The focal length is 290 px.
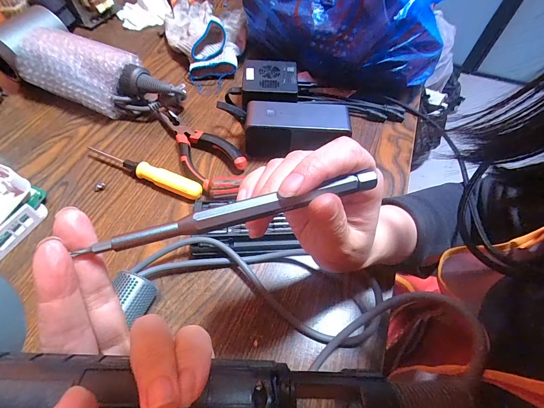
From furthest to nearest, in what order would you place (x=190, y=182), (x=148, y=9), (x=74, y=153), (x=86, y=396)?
(x=148, y=9) > (x=74, y=153) > (x=190, y=182) > (x=86, y=396)

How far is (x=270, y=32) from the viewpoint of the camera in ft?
1.492

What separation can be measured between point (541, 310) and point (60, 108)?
1.958 feet

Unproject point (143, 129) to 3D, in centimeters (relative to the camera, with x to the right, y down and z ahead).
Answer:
(-18.2, -10.5, 40.9)

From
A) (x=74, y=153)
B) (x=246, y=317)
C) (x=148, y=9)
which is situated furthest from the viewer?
(x=148, y=9)

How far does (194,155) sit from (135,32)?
0.340 metres

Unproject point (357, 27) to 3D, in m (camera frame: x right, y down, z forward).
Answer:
(0.109, -0.224, 0.367)

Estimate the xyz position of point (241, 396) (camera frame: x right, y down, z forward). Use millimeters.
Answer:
(-12, 74, 111)

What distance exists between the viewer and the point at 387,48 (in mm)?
383

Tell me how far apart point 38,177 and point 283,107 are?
31.2cm

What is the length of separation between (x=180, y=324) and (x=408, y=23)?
0.436 meters

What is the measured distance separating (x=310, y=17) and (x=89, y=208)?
0.375 m

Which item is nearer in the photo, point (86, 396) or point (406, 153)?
point (86, 396)

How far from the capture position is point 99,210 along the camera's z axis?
0.334 m

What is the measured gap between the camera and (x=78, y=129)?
15.81 inches

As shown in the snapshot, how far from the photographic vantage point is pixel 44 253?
106mm

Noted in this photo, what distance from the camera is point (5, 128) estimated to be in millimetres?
397

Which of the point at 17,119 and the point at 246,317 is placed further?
the point at 17,119

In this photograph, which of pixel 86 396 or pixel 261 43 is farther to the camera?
pixel 261 43

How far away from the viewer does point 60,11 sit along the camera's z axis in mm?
510

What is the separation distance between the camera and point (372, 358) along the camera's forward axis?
261 millimetres

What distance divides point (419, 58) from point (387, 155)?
0.495 ft

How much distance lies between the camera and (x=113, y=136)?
40.1cm
